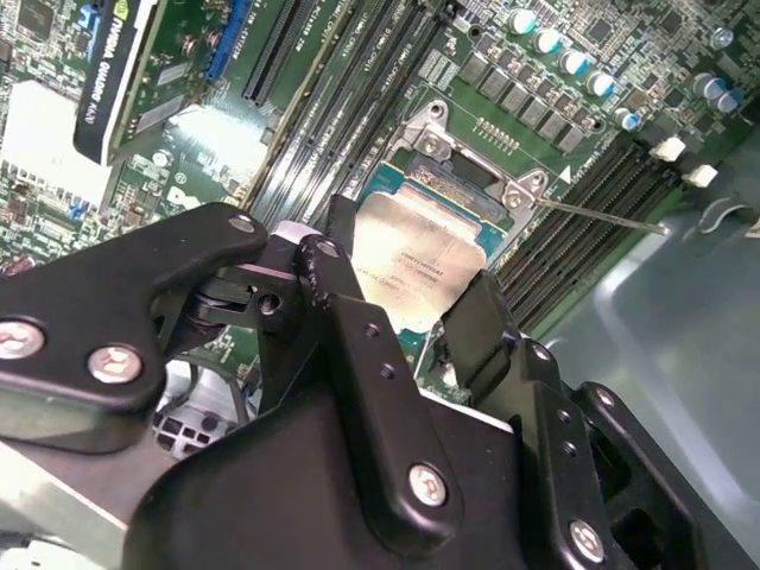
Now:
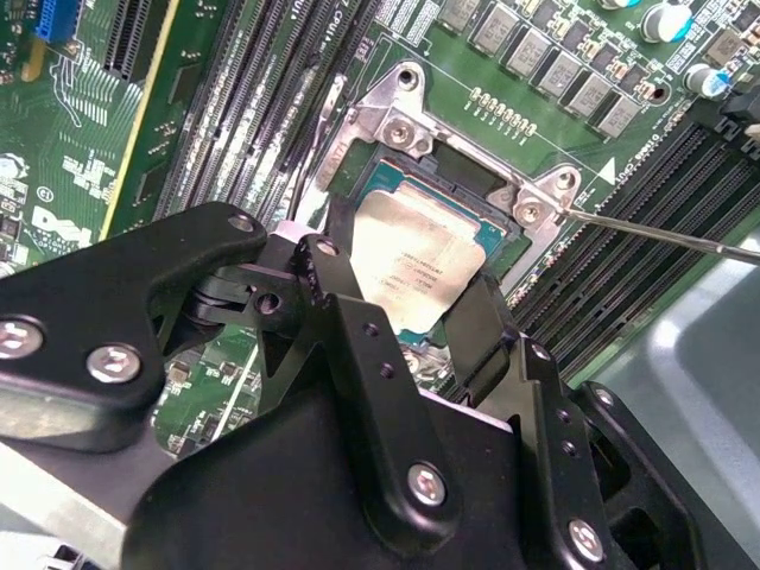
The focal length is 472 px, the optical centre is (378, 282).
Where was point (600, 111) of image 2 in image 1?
[559, 135]
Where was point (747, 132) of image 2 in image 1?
[649, 152]
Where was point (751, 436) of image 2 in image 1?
[648, 345]
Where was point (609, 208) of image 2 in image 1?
[567, 199]
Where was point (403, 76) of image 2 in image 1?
[434, 109]
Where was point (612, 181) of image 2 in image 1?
[568, 181]
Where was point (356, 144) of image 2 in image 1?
[400, 151]
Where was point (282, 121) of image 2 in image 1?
[352, 135]
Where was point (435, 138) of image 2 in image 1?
[453, 149]
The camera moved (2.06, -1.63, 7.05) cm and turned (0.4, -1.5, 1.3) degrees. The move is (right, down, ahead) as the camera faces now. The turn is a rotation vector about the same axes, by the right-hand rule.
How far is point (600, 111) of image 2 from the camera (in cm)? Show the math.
Same point in image 1: (559, 135)
Lens distortion: small
With the camera's turn undone = (559, 135) rotated by (-0.4, 1.5, -1.3) degrees = (570, 133)
Disparity in x = 570 - 600 = -30 px
Pixels from centre = 570 - 378 = 192 px
Depth = (focal length × move right - pixels from centre × move ahead) / disparity = (472 × 2.06 - 192 × 7.05) / (-30) = (972.32 - 1353.6) / (-30) = -381.28 / (-30) = 12.7 cm
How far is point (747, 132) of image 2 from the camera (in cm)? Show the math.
Same point in image 1: (649, 152)
Lens distortion: small
With the camera's turn undone = (649, 152) rotated by (-0.4, 1.5, -1.3) degrees = (662, 147)
Disparity in x = 662 - 747 = -85 px
Pixels from centre = 662 - 378 = 284 px
Depth = (focal length × move right - pixels from centre × move ahead) / disparity = (472 × 2.06 - 284 × 7.05) / (-85) = (972.32 - 2002.2) / (-85) = -1029.88 / (-85) = 12.1 cm
